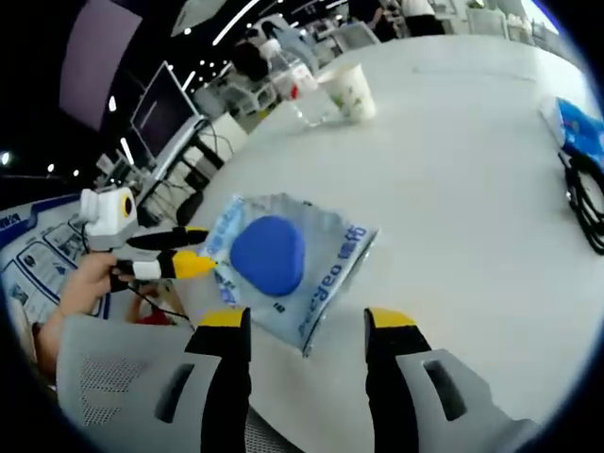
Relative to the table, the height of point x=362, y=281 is zero millimetres.
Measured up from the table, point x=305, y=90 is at sixty-nine millimetres.
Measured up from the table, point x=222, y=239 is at fifteen millimetres.
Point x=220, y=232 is twenty millimetres above the table.
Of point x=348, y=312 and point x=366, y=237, point x=348, y=312 is lower.
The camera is one hundred thirty-three millimetres above the table.
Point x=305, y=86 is seventy-five millimetres above the table.
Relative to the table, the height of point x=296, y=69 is one hundred seven millimetres.
